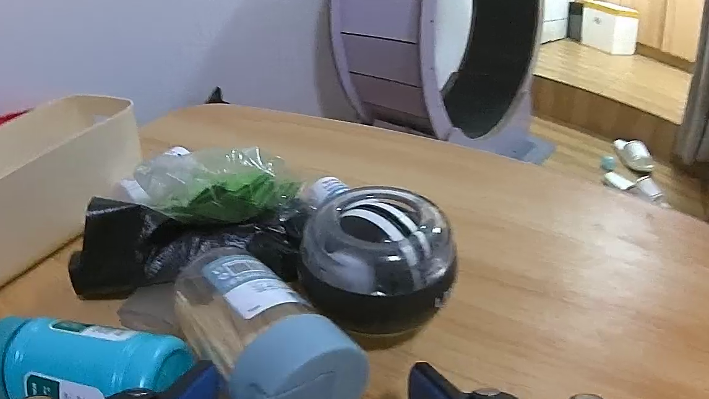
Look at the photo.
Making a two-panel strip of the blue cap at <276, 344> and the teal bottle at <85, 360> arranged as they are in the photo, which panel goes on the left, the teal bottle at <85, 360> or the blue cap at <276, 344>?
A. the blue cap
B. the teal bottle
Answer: B.
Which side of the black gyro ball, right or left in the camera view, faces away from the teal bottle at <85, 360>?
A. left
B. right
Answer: B.
